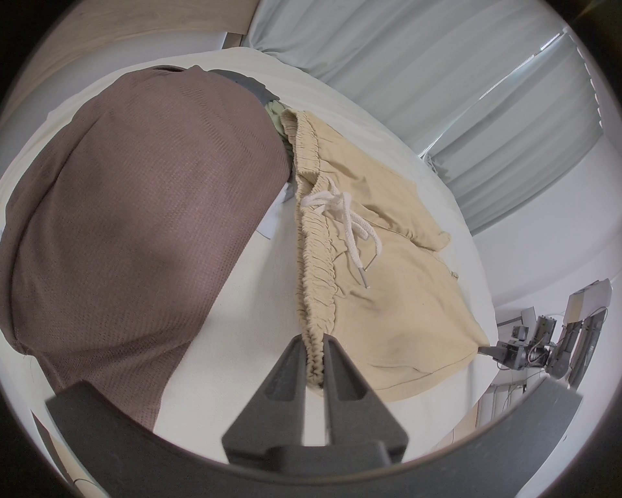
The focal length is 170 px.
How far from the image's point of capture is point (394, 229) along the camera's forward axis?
0.266m

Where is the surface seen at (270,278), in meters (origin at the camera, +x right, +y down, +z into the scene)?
(-0.036, 0.026, 0.146)

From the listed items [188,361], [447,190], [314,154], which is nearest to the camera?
[188,361]

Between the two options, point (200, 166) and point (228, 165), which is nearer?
point (200, 166)

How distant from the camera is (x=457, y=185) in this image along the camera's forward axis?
118.6 centimetres

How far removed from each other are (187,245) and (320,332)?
0.338 ft

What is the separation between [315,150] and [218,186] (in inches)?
4.69

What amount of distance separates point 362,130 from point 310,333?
652 millimetres

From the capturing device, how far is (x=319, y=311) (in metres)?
0.093

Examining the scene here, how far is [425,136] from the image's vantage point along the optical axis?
0.922 m

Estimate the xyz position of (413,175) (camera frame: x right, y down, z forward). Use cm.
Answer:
(40.8, -29.6, 57.3)

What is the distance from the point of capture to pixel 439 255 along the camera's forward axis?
0.352 metres

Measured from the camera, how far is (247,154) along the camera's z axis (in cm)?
15.9

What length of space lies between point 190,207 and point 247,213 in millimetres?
49

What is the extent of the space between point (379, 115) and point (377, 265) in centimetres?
120.8

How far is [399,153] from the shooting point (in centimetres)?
64.0

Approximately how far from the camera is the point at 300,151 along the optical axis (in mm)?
171

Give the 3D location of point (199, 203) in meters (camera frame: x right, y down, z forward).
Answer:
(-0.084, -0.035, 0.111)

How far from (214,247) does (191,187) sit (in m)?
0.049

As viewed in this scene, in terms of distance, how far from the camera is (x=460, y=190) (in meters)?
1.222

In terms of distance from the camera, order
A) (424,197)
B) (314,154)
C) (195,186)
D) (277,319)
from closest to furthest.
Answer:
1. (195,186)
2. (277,319)
3. (314,154)
4. (424,197)

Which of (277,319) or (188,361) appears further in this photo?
(277,319)

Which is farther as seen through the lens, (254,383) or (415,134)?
(415,134)
